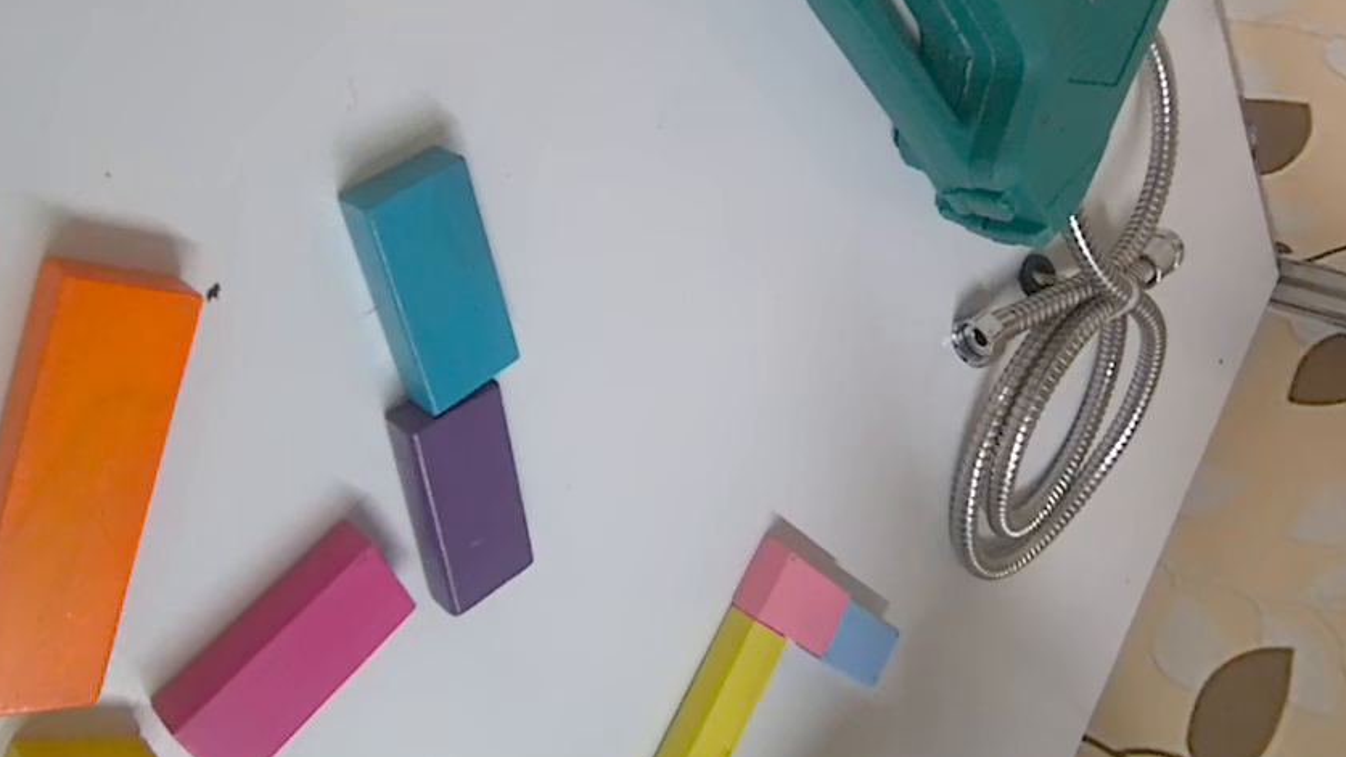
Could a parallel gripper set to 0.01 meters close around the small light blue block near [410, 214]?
no
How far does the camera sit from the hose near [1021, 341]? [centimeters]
53.2 centimeters
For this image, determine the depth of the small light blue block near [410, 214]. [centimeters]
26.6 centimeters
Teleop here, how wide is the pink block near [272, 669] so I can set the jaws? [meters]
0.030 meters
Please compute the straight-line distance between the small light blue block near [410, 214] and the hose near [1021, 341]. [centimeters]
35.4 centimeters
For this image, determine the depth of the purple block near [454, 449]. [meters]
0.295 meters
